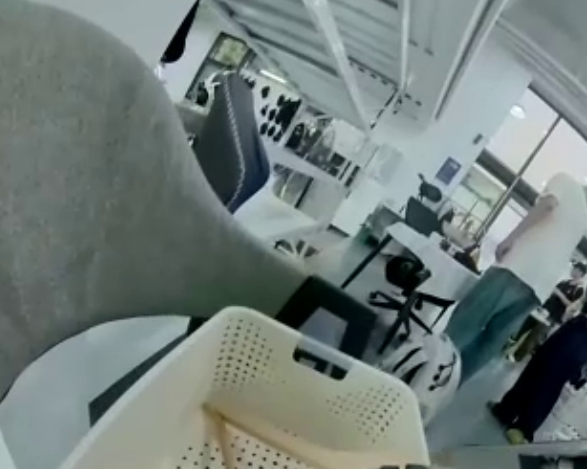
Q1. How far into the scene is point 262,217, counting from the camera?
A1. Approx. 5.8 feet.

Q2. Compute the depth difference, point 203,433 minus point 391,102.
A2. Approx. -6.0 feet.

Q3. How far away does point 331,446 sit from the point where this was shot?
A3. Approx. 1.1 feet.

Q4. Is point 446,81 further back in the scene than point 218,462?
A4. Yes.

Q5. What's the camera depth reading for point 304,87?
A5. Approx. 6.3 feet.

